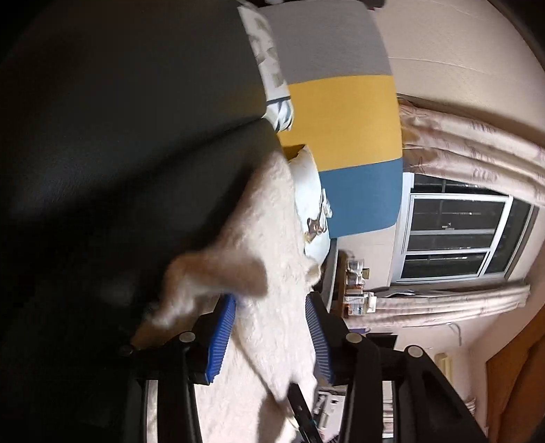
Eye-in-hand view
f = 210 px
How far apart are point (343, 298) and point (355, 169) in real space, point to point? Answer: 0.823 m
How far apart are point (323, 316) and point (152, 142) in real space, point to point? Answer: 0.130 m
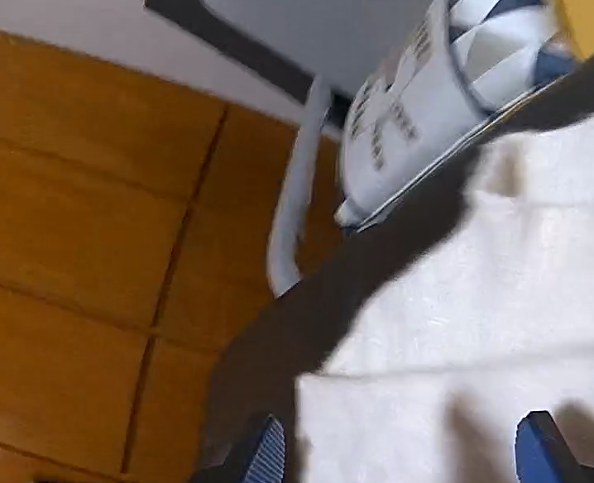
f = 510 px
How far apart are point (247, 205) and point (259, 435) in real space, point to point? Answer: 1.406 m
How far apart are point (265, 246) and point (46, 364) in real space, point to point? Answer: 0.690 m
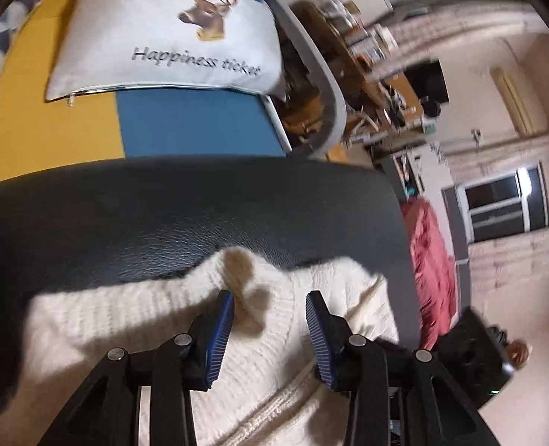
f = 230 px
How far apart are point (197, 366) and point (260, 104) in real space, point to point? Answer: 0.591 m
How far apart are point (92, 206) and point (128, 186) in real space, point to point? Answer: 0.024 m
